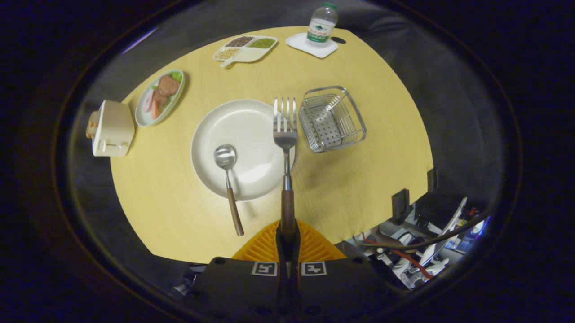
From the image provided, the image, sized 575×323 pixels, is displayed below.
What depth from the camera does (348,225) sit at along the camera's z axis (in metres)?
0.29

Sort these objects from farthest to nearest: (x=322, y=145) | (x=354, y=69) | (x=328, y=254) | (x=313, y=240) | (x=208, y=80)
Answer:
(x=354, y=69), (x=208, y=80), (x=322, y=145), (x=313, y=240), (x=328, y=254)

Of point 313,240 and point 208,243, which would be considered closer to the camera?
point 313,240

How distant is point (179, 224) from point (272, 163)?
303 millimetres

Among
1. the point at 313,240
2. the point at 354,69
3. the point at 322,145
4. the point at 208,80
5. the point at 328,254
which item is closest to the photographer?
the point at 328,254

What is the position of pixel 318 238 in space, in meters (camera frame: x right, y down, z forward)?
(0.022, 0.064, 0.102)

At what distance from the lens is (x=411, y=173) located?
1.002ft

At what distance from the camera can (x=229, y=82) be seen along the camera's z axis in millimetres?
270

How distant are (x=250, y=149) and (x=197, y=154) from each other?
0.364 ft

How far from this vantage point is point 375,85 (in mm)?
300

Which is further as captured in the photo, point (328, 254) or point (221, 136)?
point (221, 136)

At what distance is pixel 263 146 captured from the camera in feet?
0.90

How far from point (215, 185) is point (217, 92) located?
0.791 ft

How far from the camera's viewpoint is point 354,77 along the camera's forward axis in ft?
0.97

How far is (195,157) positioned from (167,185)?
0.13 meters

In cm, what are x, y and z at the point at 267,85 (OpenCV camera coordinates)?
(-5.1, -20.9, 27.8)

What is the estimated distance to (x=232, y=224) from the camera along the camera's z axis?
276 mm

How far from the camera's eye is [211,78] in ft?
0.87

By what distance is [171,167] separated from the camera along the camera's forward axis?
263mm

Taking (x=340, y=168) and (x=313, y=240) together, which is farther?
(x=340, y=168)

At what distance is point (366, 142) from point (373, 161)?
0.05 metres

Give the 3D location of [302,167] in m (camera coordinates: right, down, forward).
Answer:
(0.024, 0.000, 0.284)

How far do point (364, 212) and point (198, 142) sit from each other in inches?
15.61
